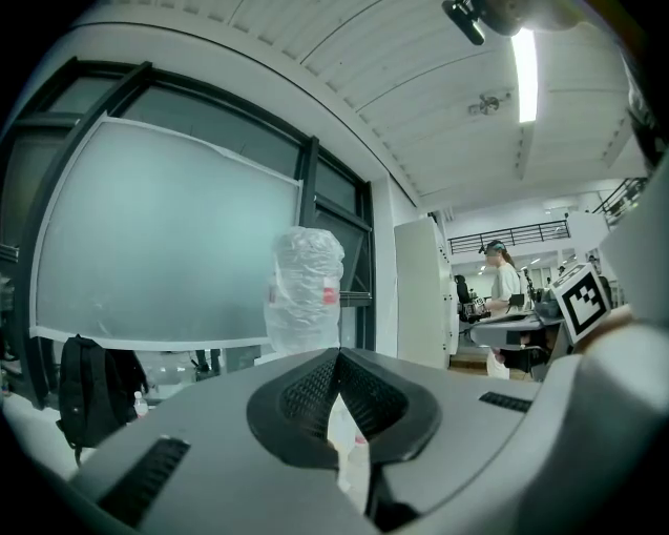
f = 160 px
Q: Guess how far the spot at pixel (x=230, y=311) is from the lens. [cm] Format: JSON
A: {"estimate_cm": 80}
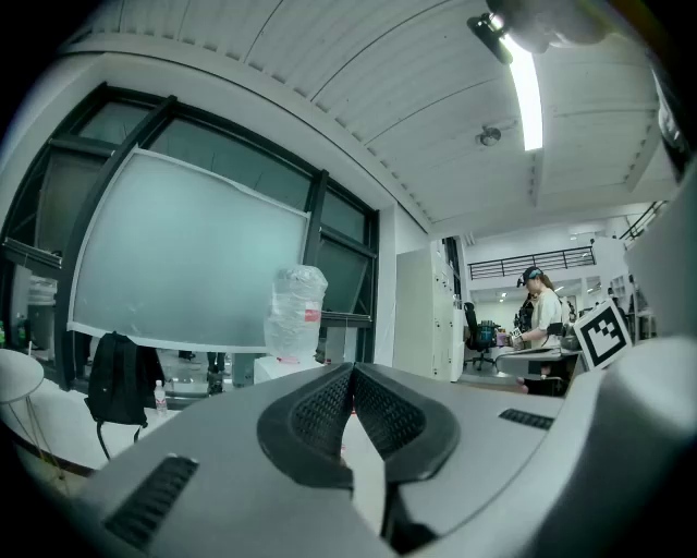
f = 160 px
Q: Guess how far the spot at pixel (x=445, y=154) is from the lens. [cm] Format: JSON
A: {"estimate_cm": 145}
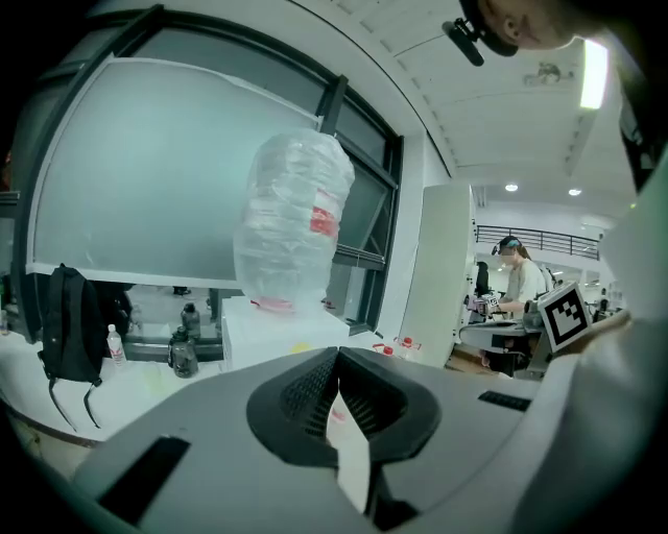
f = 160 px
Q: Guess how far the spot at pixel (x=320, y=380) is from the lens. [cm] Format: JSON
A: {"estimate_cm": 8}
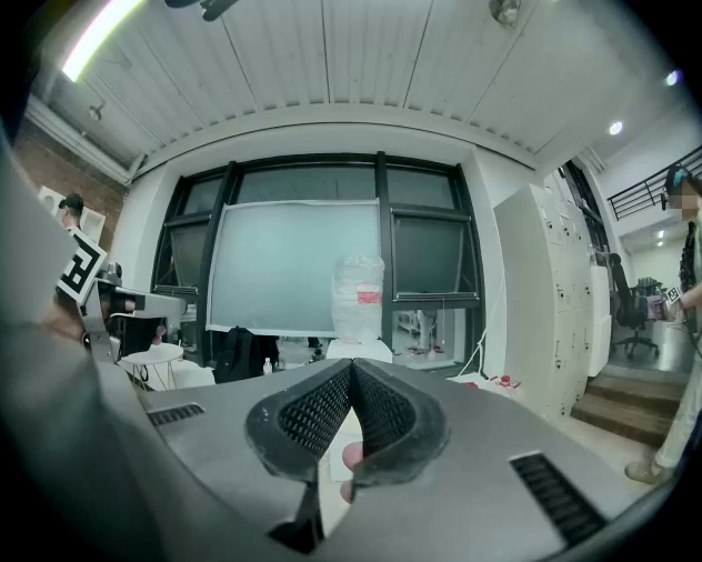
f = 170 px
Q: Guess how far the spot at pixel (x=326, y=266) is from the lens. [cm] Format: JSON
A: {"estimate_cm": 143}
